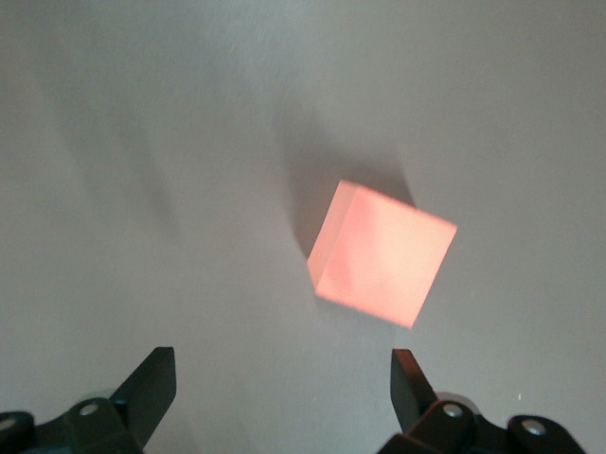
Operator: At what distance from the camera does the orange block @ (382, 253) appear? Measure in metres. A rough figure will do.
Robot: 0.20
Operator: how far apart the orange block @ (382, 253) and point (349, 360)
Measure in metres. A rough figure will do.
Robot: 0.11
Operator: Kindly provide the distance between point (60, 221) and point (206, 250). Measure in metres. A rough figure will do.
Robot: 0.10
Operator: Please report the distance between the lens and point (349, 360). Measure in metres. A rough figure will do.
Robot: 0.27
